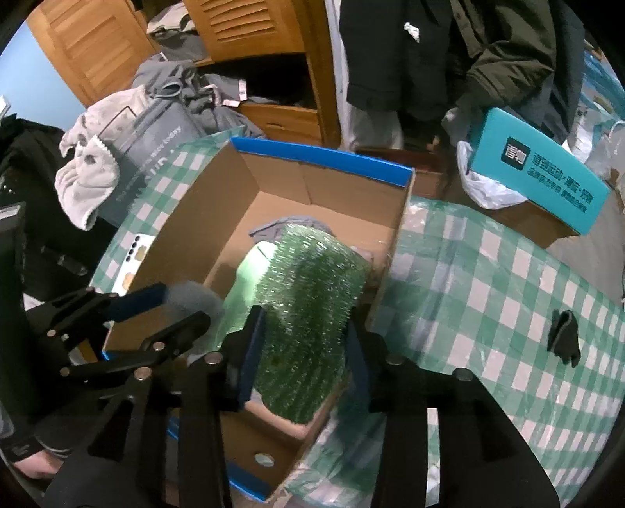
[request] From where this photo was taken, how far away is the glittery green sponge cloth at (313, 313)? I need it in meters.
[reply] 0.126
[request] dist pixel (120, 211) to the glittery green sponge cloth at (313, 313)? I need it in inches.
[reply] 21.6
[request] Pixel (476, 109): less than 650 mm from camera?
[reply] Yes.
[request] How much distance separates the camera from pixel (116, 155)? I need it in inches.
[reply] 14.6
